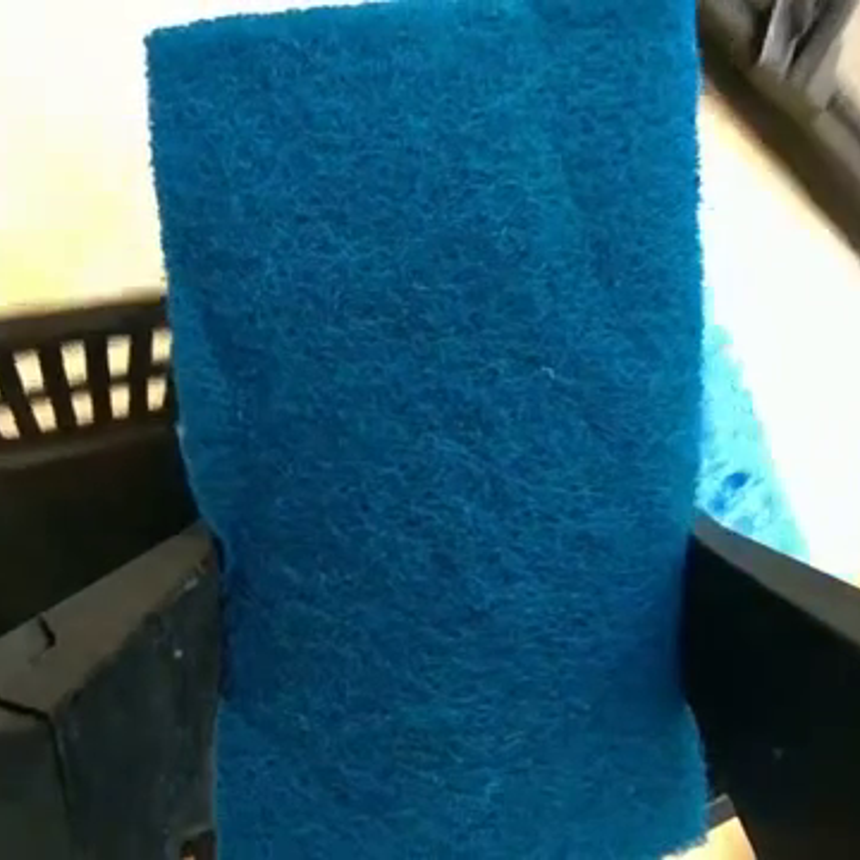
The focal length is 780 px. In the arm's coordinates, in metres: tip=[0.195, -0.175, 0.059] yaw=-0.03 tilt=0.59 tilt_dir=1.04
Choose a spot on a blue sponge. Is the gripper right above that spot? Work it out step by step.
Blue sponge: pixel (426, 455)
Where the gripper would land: (459, 560)
Offset right in the image ≈ -0.014 m
Offset up in the image ≈ 0.012 m
Image right, in the arm's axes = (cos(yaw), sin(yaw)) = (cos(-0.03), sin(-0.03)) = (1.000, -0.030)
Image up, in the arm's axes = (-sin(yaw), cos(yaw)) = (0.030, 1.000)
Move = offset right * image right + offset up * image up = -0.014 * (1.000, -0.030) + 0.012 * (0.030, 1.000) = (-0.014, 0.012) m
Target = tip + move = (0.195, -0.175) + (-0.014, 0.012) = (0.181, -0.163) m
Distance to move = sqrt((-0.014)^2 + 0.012^2) = 0.018 m
Lined up (within 0.02 m)? 0.018 < 0.02, so yes
